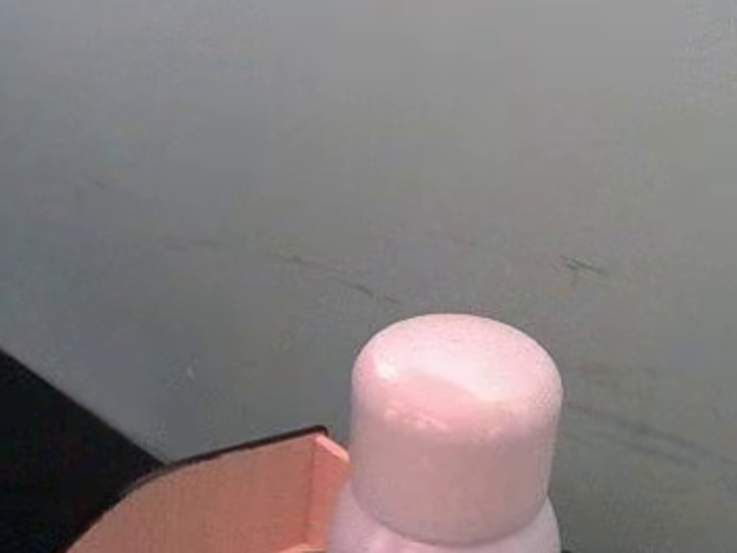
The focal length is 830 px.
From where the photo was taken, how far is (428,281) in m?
0.40

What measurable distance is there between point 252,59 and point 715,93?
26.3cm

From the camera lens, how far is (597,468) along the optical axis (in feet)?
1.14

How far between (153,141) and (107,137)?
2.29 inches

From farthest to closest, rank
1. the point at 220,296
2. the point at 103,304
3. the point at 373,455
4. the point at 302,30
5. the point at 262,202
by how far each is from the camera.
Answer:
the point at 103,304 > the point at 220,296 > the point at 262,202 > the point at 302,30 > the point at 373,455

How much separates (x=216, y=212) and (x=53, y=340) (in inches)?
10.71

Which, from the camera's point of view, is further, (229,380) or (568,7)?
(229,380)

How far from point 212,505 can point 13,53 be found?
48.4cm

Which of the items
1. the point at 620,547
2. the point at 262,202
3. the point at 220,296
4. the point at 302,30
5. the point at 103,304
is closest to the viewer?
the point at 620,547

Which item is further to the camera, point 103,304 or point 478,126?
point 103,304

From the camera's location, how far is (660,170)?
312mm

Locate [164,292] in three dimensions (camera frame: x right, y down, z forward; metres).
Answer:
(-0.139, 0.011, 0.568)

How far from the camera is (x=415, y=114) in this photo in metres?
0.39

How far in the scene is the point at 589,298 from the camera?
13.41 inches

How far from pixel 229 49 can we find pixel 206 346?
0.618ft

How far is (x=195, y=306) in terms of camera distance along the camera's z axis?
544 millimetres

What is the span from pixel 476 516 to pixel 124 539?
228mm

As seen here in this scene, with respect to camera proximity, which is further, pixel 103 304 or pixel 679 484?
pixel 103 304

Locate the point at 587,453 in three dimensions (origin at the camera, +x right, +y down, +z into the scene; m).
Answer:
(0.095, 0.077, 0.351)

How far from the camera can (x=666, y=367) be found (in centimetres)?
32.0

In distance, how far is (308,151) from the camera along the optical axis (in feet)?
1.47

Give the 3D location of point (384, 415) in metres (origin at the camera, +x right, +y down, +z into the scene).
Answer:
(0.002, 0.021, 0.120)

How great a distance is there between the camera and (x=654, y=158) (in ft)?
1.03
